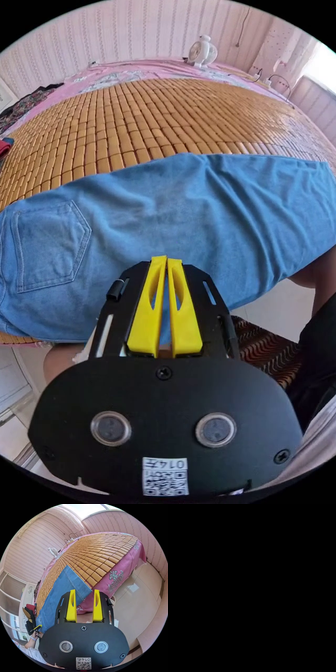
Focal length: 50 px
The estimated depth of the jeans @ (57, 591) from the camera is 28.5 centimeters.
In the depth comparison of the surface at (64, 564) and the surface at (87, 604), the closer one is the surface at (87, 604).
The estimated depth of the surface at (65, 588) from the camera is 24.5 centimeters.
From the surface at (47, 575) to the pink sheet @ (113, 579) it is 102.3 centimeters.
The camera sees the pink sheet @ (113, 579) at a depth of 18.1 centimeters.
